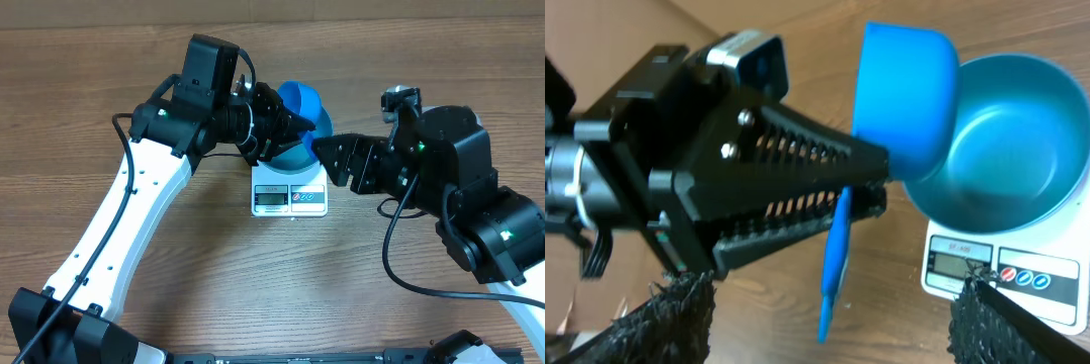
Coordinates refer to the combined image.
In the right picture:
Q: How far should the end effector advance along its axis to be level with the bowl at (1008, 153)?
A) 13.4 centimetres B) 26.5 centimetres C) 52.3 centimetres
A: B
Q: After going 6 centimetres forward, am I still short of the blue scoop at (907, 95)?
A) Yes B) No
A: A
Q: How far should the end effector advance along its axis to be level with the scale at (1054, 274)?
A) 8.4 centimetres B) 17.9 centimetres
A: B
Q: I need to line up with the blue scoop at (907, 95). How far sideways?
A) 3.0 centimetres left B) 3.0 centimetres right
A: B
